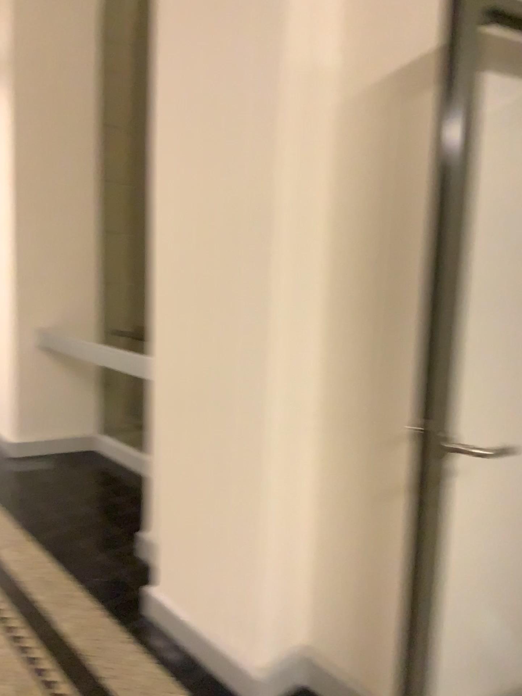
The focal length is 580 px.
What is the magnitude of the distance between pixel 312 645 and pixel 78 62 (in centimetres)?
404

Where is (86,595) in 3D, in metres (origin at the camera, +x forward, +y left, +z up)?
(2.57, 0.77, -1.09)

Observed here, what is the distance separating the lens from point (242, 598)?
2021mm

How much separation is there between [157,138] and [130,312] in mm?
2545

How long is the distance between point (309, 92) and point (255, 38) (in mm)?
238

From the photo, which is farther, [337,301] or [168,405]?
[168,405]

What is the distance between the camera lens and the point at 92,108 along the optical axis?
4.27 meters

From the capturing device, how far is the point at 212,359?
2.06 meters

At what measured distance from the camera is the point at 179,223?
85.0 inches

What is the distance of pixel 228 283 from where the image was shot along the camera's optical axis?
197 cm

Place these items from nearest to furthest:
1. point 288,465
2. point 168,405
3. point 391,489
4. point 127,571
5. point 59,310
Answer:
point 391,489 < point 288,465 < point 168,405 < point 127,571 < point 59,310

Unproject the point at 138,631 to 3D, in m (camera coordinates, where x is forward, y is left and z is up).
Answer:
(2.36, 0.49, -1.15)

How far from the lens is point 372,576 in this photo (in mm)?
1858

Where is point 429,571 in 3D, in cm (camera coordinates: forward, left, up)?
(147, -43, -56)

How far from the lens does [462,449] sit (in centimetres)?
155

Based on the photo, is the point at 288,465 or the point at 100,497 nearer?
the point at 288,465

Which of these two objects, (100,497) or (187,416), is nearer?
(187,416)

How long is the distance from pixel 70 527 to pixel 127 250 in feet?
7.40

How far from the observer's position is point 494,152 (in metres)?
1.59

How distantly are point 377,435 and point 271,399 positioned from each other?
0.35m

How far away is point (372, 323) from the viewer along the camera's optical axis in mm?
1813

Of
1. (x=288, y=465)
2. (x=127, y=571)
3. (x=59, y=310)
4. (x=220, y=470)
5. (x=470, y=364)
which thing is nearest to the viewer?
(x=470, y=364)

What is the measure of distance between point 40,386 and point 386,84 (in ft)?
11.1
